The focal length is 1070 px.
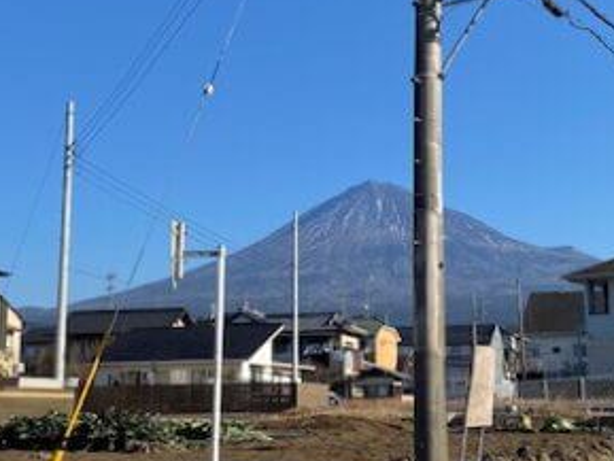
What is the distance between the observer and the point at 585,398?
39996 millimetres

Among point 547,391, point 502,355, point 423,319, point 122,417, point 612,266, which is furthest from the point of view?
point 502,355

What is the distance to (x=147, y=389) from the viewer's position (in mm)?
46354

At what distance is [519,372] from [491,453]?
2300 inches

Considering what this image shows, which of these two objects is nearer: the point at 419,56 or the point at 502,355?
the point at 419,56

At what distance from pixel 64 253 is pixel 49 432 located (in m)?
14.2

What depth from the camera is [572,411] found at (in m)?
30.8

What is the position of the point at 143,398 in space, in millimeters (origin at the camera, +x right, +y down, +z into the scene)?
(-6919, 7130, 45889)

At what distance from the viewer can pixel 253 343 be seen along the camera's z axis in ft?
202

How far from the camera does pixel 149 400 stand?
45656 millimetres

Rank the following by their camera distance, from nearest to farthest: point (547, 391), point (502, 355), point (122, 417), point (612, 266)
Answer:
point (122, 417) < point (547, 391) < point (612, 266) < point (502, 355)

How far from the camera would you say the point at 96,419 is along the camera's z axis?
63.2 feet

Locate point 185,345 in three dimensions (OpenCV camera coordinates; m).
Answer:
(-6.92, 6.59, 61.97)

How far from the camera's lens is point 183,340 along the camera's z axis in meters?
62.5

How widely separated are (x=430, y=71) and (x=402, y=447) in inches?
312

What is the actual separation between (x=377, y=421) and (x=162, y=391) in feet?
62.3

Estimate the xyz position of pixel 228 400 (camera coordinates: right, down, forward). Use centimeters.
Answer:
(-337, 733, 4645)

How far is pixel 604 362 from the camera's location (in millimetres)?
54764

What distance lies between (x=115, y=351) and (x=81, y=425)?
45.4 meters

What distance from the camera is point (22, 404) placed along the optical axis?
2853 centimetres

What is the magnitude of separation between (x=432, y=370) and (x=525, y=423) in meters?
10.9

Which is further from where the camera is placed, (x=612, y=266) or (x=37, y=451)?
(x=612, y=266)

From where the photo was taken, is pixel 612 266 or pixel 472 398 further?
pixel 612 266
